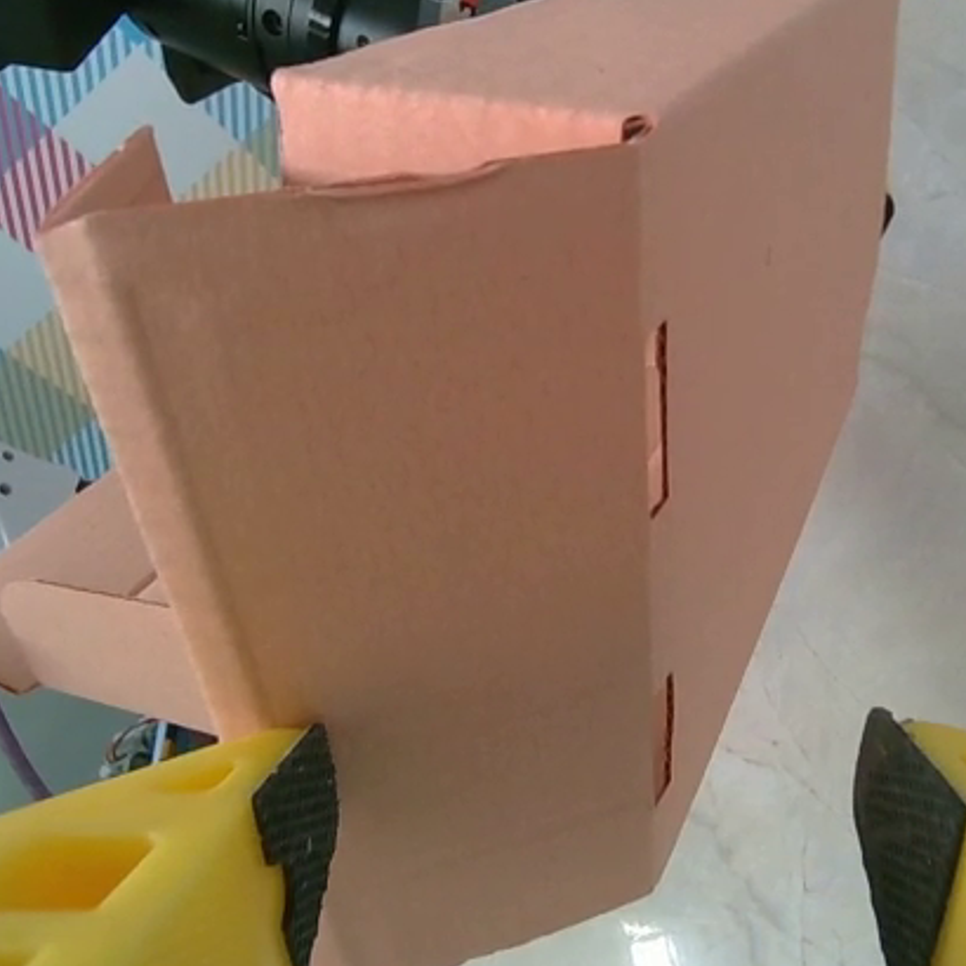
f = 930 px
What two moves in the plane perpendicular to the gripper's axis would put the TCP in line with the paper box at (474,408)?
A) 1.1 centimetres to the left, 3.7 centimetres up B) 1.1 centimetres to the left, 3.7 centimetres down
A
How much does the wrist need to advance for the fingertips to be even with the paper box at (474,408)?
0.8 centimetres
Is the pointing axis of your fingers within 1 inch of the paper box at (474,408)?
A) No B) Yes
A
